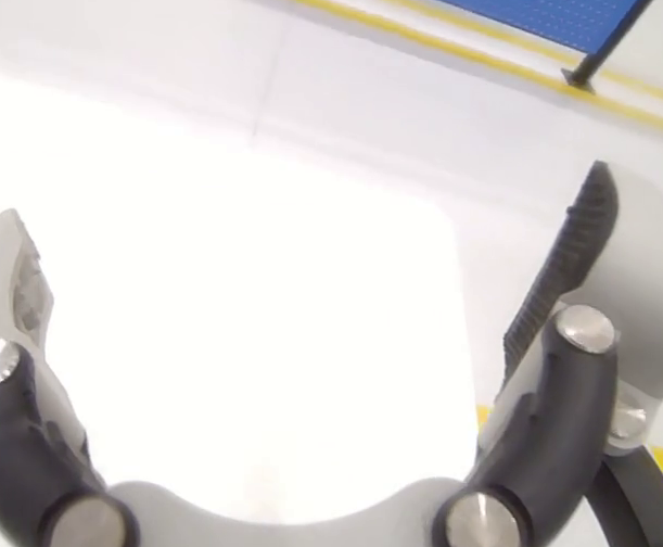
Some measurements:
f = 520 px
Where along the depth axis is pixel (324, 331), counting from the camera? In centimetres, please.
39.6 centimetres
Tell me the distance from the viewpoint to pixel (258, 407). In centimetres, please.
35.0 centimetres
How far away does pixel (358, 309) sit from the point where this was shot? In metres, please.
0.416 metres
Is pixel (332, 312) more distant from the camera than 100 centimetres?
No
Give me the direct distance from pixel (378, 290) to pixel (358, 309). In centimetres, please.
2.8 centimetres
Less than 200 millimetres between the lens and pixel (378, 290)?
No
